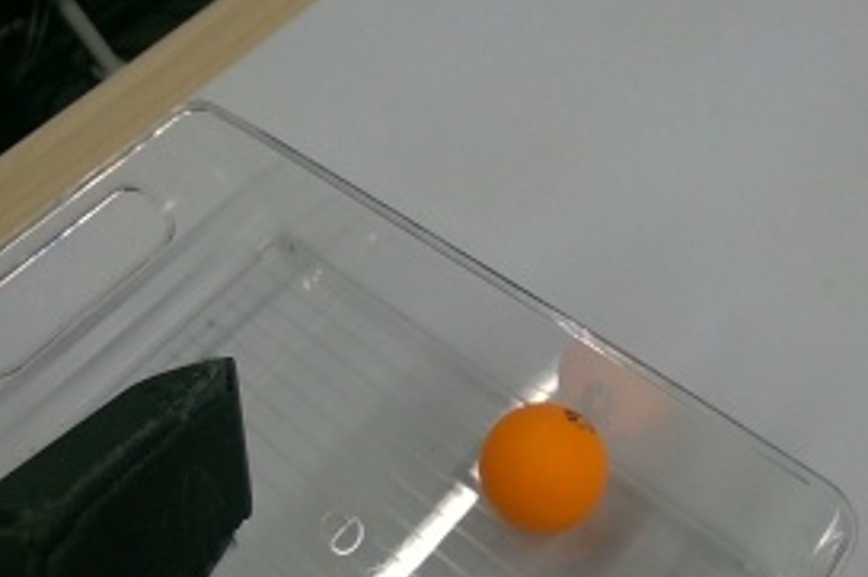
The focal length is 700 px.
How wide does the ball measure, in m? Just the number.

0.039

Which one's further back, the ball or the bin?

bin

